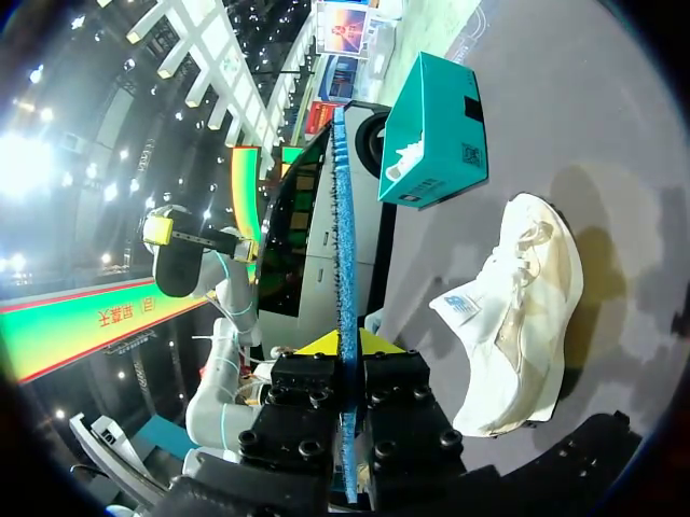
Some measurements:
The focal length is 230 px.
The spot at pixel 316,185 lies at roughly 2.7 metres from the camera.
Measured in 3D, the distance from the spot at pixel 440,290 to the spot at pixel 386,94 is 5.5 metres.
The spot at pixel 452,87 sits 0.4 metres from the camera.
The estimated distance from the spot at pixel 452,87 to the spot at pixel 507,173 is 0.2 metres.
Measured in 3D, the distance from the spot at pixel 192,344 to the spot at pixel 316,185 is 6.0 metres.
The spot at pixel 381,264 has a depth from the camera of 2.6 metres.
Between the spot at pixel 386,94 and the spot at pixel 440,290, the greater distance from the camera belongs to the spot at pixel 386,94.
